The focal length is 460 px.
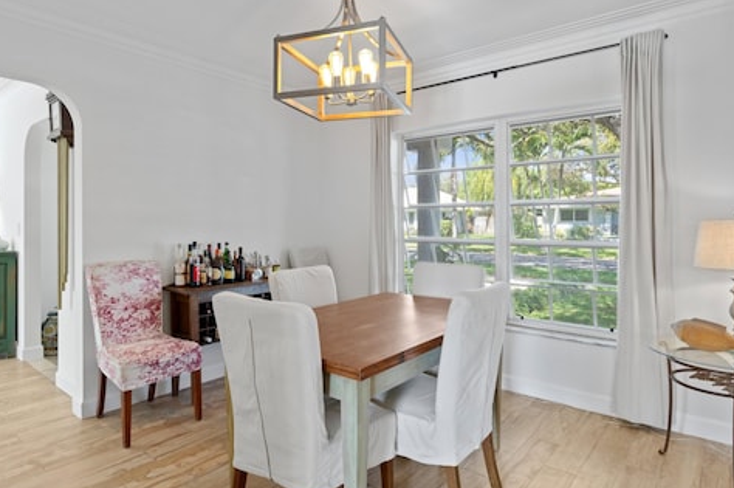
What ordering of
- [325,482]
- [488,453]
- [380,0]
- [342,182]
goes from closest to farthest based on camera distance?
[325,482] < [488,453] < [380,0] < [342,182]

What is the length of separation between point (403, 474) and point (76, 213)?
2.67 metres

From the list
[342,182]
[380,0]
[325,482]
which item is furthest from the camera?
[342,182]

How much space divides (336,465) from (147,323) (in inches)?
79.6

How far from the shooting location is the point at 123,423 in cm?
270

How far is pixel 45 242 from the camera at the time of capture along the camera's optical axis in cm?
474

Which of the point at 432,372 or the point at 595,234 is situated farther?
the point at 595,234

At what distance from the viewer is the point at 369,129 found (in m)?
4.37

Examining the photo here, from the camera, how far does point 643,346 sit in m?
3.08

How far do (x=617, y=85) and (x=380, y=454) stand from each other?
2815mm

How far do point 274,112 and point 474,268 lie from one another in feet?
8.00

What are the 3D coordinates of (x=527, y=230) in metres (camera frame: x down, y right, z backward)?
(-0.12, 1.23, -3.70)

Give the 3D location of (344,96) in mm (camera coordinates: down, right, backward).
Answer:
(-774, -123, -2349)

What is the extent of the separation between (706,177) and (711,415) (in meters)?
1.43

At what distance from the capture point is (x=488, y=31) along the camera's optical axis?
3.29 metres

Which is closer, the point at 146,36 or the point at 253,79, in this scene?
the point at 146,36

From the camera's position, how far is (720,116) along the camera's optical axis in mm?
2874

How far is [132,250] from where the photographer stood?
10.7 feet

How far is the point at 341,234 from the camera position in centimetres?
461

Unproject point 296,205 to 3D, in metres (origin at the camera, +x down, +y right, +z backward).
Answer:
(-0.40, -0.72, -4.56)

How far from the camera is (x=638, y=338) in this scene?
3.08 metres

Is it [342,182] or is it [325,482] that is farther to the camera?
[342,182]

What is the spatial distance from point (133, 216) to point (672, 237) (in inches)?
143
